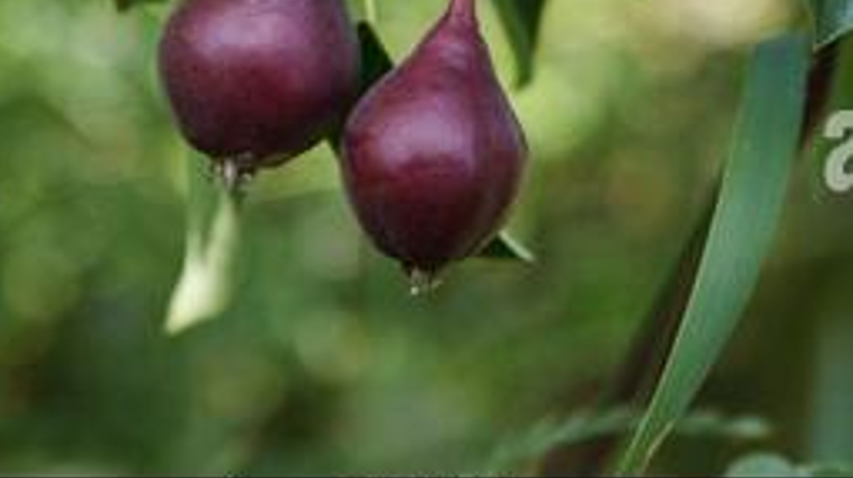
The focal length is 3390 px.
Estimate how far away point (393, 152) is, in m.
0.734
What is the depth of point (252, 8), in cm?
74.9
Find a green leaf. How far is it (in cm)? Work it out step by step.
Pixel: (730, 239)
Opposite edges: (640, 472), (801, 38)
Apparent span = sqrt((801 - 640)**2 + (472 - 38)**2) = 463 px
Physical span ~ 11.1 cm
Distance = focal length * physical span / apparent span = 3390 * 11.1 / 463 = 81.3 cm
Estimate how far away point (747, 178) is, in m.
0.821
